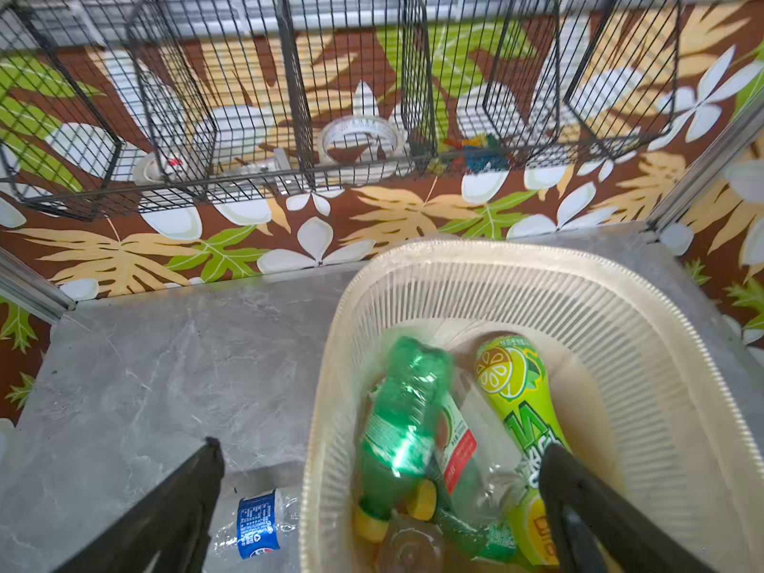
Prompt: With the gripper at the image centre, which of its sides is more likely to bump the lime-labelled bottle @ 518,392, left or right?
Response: right

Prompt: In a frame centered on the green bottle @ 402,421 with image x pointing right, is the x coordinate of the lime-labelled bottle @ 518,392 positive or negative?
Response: positive

